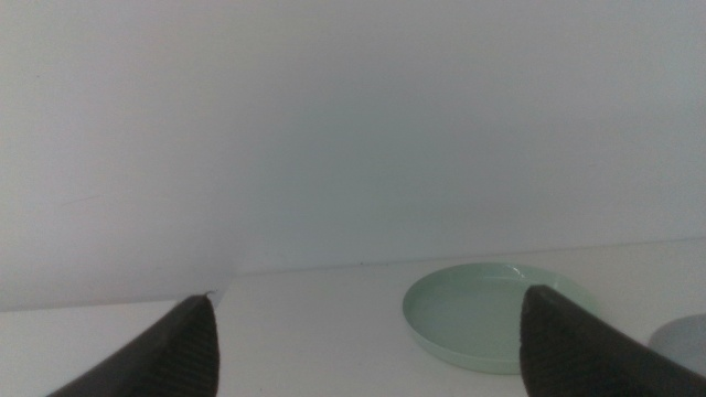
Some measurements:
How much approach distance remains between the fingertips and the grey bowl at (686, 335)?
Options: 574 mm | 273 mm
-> 273 mm
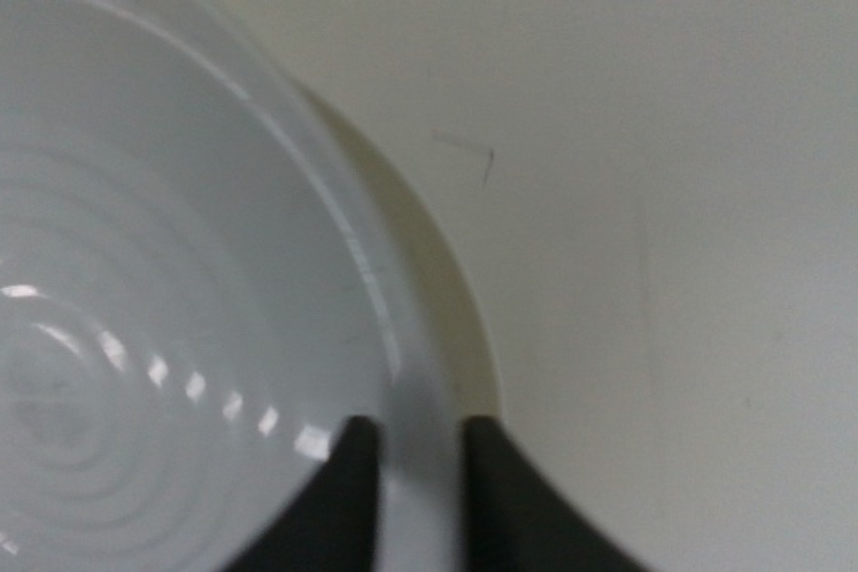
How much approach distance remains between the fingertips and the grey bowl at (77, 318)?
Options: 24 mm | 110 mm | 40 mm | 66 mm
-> 40 mm
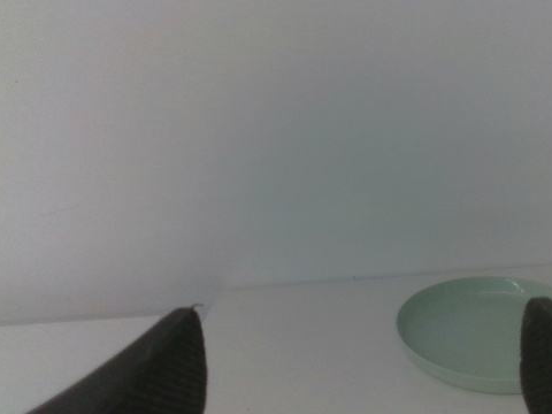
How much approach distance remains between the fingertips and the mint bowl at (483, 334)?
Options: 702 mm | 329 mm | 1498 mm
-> 329 mm
